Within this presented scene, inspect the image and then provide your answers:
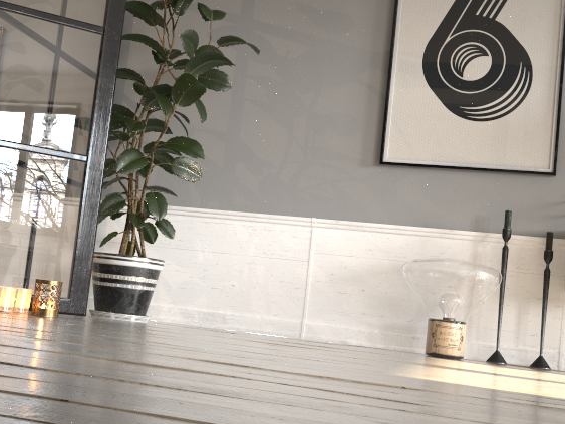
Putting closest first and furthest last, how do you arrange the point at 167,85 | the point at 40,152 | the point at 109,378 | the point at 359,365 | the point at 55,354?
the point at 109,378 < the point at 55,354 < the point at 359,365 < the point at 40,152 < the point at 167,85

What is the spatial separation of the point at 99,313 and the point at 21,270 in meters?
0.59

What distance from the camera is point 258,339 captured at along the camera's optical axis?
3.61 meters

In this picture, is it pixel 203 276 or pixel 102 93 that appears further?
pixel 203 276

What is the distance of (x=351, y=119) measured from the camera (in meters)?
4.48

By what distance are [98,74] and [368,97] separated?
144cm

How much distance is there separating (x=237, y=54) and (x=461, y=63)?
114cm

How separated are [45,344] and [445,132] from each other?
289cm

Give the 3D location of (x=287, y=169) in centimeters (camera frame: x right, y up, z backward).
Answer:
(2, 21, -451)

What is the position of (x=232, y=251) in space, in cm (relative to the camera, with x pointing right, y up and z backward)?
(-26, -20, -452)

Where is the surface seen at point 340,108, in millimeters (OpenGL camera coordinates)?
(290, 520, -4496)

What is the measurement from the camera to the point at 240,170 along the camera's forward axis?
456cm

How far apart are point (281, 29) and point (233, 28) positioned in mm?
260

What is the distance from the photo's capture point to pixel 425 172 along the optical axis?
4.37 m

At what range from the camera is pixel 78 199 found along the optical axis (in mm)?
3633

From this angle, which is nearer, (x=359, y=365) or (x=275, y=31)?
(x=359, y=365)

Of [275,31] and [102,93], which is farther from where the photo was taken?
[275,31]

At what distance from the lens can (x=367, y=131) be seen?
4.45 metres

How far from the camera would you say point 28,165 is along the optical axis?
3.52 m

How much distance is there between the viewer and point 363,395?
157 cm

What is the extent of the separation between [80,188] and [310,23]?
5.32 feet

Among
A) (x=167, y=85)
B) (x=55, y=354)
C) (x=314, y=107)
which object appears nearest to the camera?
(x=55, y=354)

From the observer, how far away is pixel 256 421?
41.0 inches
